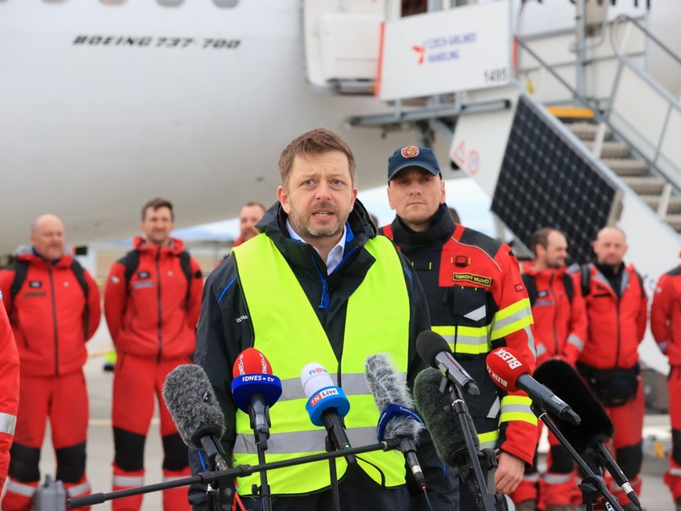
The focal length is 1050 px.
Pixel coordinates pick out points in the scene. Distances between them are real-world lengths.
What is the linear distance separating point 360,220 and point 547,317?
14.6 ft

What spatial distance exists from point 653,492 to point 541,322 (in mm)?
1769

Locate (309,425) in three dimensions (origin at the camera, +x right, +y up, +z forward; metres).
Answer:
(-0.08, -0.45, 2.76)

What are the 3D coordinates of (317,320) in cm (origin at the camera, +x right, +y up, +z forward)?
(-6, -18, 284)

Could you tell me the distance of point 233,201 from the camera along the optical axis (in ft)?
34.1

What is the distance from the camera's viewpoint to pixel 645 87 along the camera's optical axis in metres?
9.99

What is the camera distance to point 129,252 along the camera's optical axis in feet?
23.2

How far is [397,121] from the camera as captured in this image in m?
9.74

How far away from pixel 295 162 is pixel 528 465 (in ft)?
4.91

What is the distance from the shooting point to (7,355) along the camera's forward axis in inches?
137

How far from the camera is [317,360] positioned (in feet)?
9.16

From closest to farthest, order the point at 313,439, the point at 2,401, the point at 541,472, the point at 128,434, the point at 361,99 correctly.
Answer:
1. the point at 313,439
2. the point at 2,401
3. the point at 128,434
4. the point at 541,472
5. the point at 361,99

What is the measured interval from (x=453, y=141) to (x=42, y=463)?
14.9ft

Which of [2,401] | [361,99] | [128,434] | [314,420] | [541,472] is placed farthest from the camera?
[361,99]

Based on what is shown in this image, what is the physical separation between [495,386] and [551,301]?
3.37 metres

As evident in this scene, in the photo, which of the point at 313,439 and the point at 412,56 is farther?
the point at 412,56

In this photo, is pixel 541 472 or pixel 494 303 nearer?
pixel 494 303

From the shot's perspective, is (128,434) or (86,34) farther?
(86,34)

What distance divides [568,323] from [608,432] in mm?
4413

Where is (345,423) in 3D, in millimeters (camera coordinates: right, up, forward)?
(13, -453, 2816)

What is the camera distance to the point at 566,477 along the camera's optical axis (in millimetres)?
7020

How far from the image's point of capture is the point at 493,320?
401cm

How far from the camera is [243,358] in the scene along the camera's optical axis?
234 centimetres
